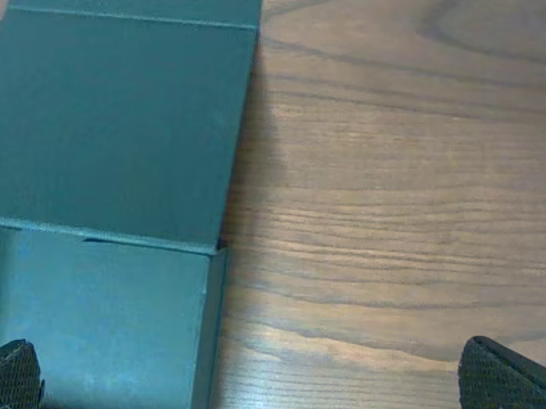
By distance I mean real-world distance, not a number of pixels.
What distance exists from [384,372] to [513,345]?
0.306 feet

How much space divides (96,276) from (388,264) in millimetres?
221

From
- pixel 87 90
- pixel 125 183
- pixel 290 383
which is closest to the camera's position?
pixel 125 183

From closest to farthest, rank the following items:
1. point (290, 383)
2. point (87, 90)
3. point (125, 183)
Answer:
point (125, 183) < point (87, 90) < point (290, 383)

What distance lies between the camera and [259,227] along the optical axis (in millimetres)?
324

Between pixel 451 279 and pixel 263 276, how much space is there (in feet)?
0.446

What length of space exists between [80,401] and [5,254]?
0.130 m

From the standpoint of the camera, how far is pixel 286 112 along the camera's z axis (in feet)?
1.074

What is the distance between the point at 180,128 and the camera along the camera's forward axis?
11.13 inches

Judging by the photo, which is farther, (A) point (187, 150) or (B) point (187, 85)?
(B) point (187, 85)

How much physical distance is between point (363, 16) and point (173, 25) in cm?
14.4

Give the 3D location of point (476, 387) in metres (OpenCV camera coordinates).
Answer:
(0.042, 0.038, 0.091)

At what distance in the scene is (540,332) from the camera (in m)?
0.318

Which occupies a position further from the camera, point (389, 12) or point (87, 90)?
point (389, 12)

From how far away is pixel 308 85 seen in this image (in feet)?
1.076

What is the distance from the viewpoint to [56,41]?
317 mm

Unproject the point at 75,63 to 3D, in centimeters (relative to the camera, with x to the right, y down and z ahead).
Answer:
(-14.6, -10.4, 30.7)

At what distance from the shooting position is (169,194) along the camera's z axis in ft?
0.843

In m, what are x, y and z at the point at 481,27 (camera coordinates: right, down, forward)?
(0.152, -0.130, 0.328)

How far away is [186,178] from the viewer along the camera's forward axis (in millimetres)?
264

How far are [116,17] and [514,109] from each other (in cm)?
30.7

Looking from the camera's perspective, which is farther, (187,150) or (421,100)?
(421,100)

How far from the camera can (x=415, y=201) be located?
323 mm
